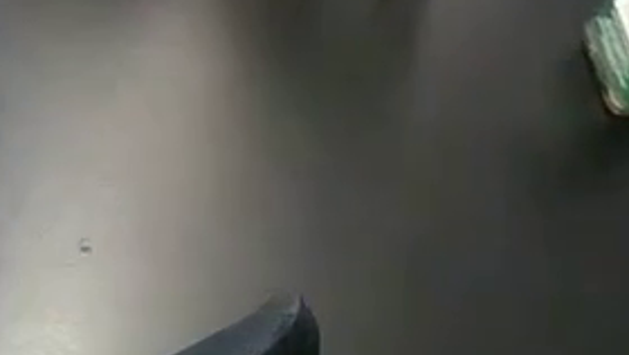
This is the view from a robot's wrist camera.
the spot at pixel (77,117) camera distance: 255 millimetres
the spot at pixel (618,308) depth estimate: 248 millimetres
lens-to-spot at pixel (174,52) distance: 267 millimetres
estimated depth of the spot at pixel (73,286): 235 millimetres
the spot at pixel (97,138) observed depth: 253 millimetres
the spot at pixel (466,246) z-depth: 251 millimetres
